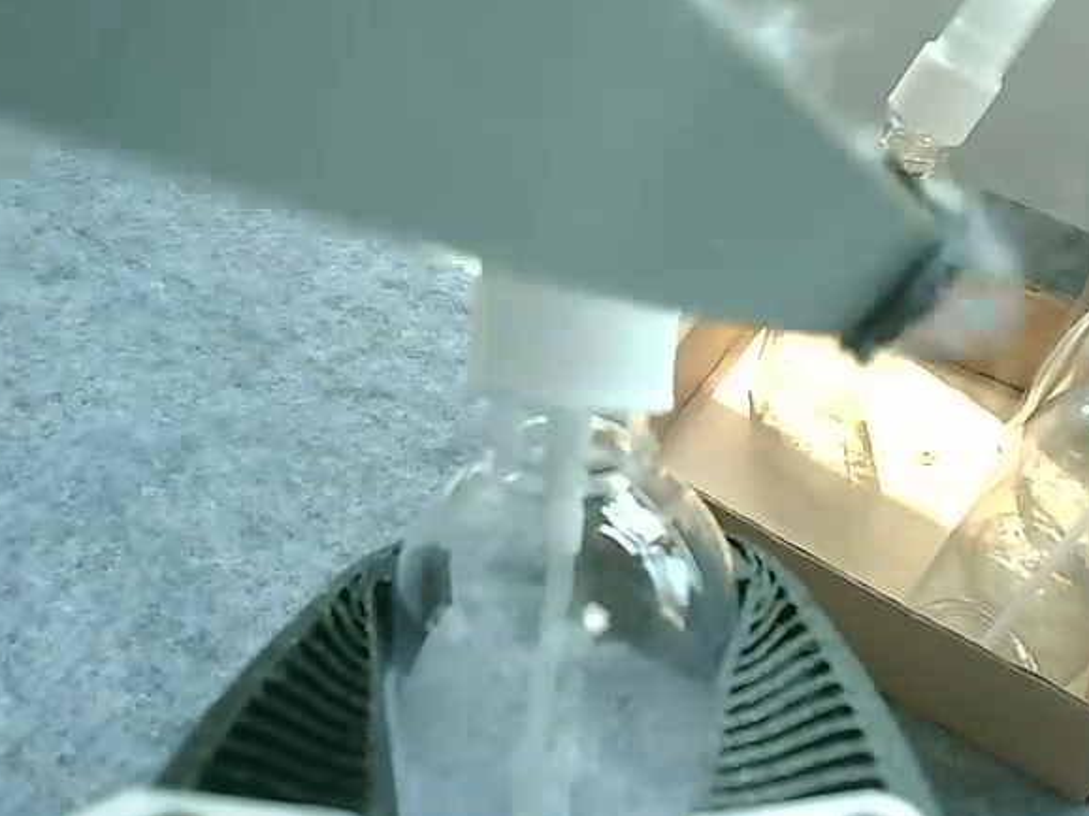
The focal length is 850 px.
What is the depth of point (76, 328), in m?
0.29
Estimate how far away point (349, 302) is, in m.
0.32
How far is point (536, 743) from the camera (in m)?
0.10
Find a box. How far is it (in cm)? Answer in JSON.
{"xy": [860, 545], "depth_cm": 25.7}
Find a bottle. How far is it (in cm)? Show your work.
Location: (566, 592)
Edges: (402, 551), (734, 584)
Apparent size = √((734 - 402)² + (584 - 551)²) = 334 px
True size ≈ 4.1 cm
Distance from the camera = focal length · true size / apparent size = 850 · 4.1 / 334 = 10.4 cm
